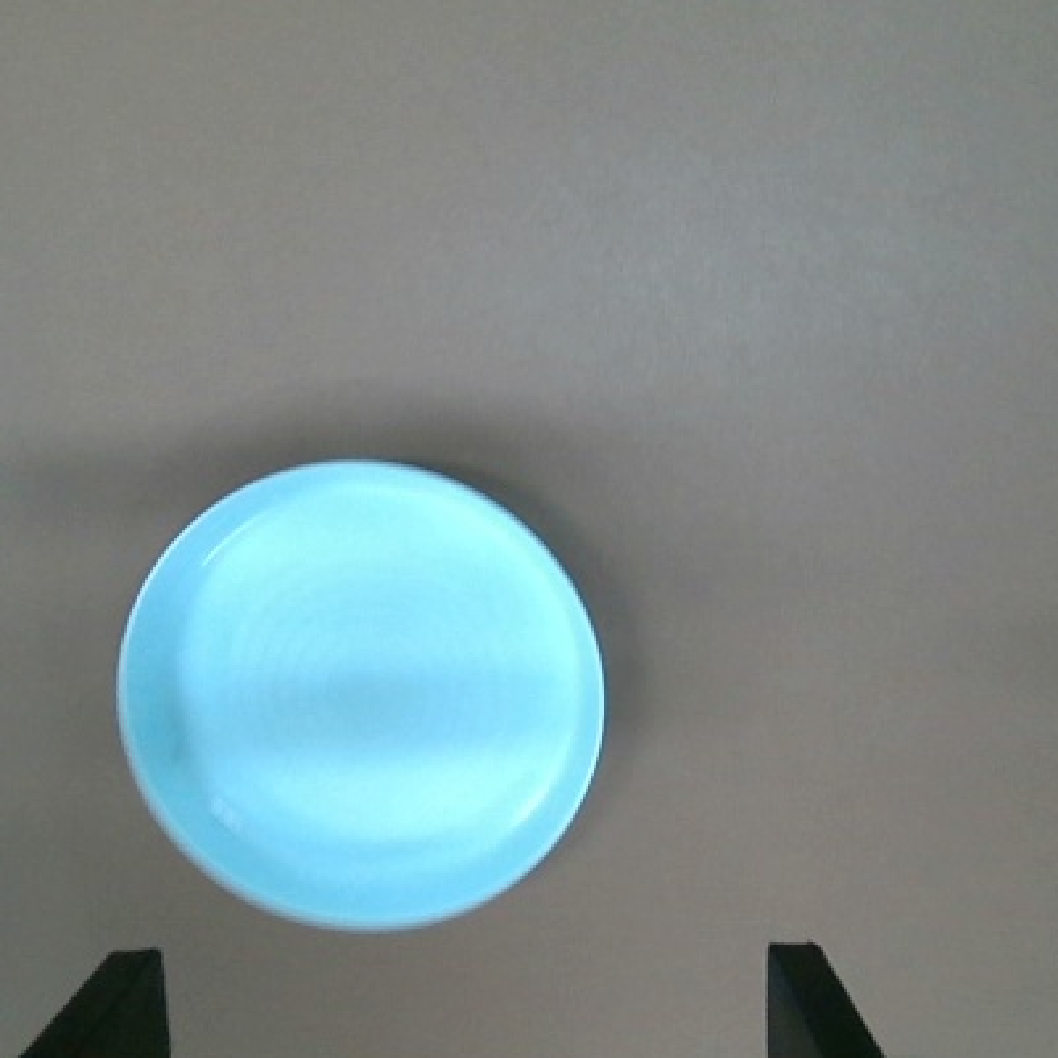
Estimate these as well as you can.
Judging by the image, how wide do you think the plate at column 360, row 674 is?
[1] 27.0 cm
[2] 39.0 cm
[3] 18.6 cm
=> 3
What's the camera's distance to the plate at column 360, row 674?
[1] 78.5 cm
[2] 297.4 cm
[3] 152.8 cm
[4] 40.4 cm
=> 4
